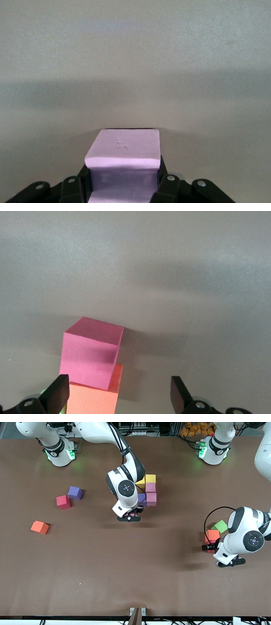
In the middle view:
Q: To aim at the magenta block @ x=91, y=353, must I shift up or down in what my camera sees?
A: Up.
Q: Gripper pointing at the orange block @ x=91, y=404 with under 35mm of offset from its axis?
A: No.
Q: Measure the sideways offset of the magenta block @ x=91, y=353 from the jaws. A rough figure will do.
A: 33mm to the left.
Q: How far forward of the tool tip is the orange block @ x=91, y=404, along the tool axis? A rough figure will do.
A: Approx. 40mm.
